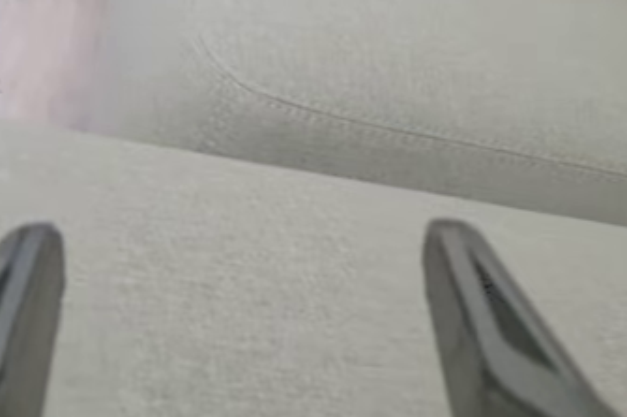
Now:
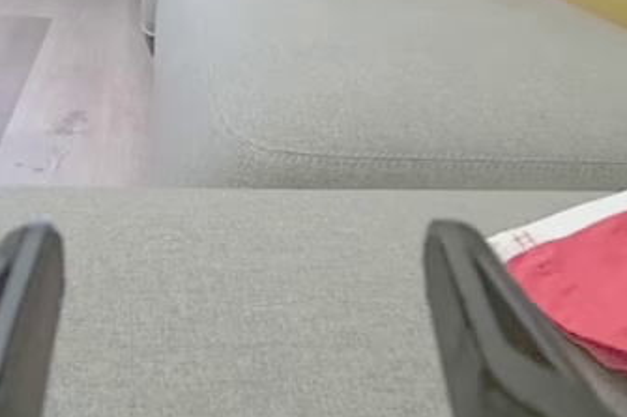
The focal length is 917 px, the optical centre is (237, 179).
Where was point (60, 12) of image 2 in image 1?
out of view
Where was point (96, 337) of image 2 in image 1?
out of view
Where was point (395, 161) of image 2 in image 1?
[413, 137]
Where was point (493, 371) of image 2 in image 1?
on the gripper
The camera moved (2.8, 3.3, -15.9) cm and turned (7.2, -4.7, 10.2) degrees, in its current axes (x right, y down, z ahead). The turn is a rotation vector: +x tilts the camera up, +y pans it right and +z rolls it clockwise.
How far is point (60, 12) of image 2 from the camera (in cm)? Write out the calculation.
Match in image 1: out of view, so can't triangulate
Depth ≈ 250.2 cm
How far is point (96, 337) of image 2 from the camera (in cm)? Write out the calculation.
Match in image 1: out of view, so can't triangulate
Depth ≈ 33.4 cm
